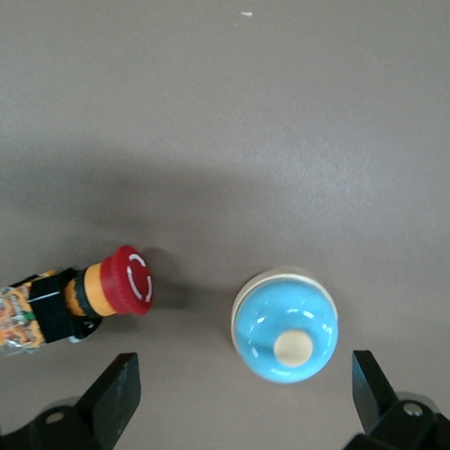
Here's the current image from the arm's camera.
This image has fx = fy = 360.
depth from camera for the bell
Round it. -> Approx. 19 cm
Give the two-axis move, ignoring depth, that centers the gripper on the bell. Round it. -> Right: 2 cm and up: 1 cm
